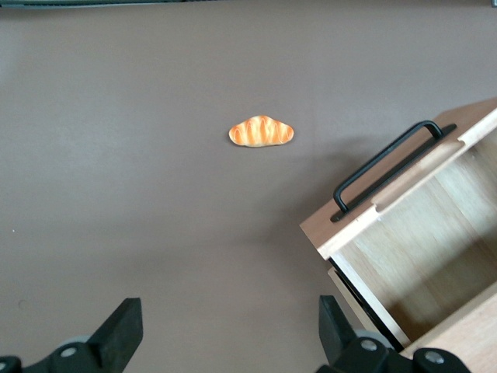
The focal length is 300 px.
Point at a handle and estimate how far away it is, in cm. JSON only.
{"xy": [439, 134], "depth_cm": 38.8}
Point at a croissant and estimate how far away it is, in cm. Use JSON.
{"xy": [259, 131], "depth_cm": 62.3}
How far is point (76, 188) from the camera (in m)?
0.663
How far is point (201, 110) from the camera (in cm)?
64.7
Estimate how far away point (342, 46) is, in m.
0.634
